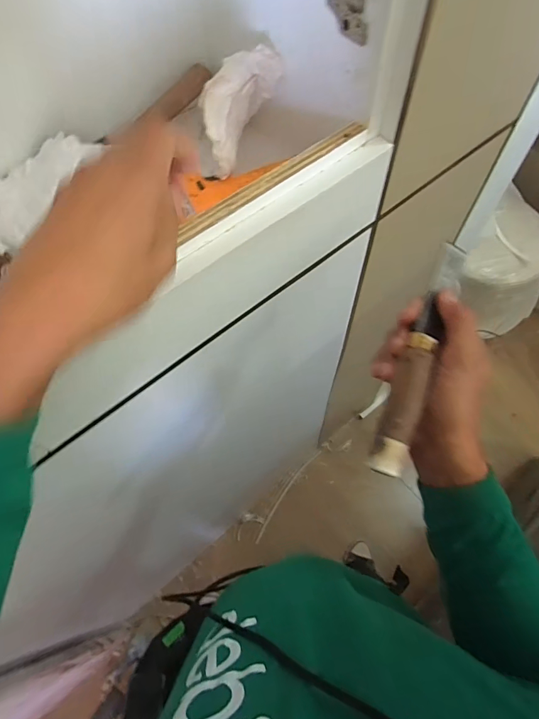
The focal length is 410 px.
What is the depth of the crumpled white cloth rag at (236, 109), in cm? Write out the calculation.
Edge pixels: (279, 54), (215, 175)
Actual size ≈ 14.6 cm
Size in the image = √((279 − 215)² + (175 − 54)²) = 137 px
Depth = focal length × actual size ÷ size in the image = 410 × 14.6 ÷ 137 = 43.7 cm
